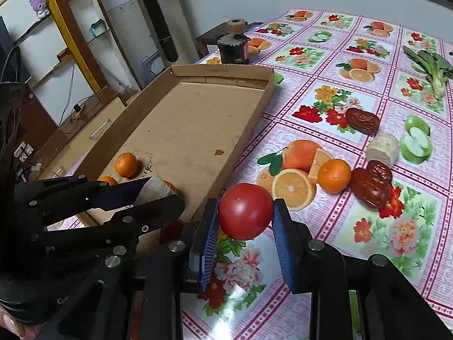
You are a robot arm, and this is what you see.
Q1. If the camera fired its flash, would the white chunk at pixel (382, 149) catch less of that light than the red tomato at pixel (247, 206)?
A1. yes

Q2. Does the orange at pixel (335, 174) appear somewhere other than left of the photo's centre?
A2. yes

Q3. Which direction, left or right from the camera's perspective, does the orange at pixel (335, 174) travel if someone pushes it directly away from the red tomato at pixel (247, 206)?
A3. right

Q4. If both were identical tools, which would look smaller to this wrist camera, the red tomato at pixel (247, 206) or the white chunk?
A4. the white chunk

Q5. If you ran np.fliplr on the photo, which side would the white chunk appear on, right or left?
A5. left

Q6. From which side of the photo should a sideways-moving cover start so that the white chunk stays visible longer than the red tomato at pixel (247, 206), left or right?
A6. left

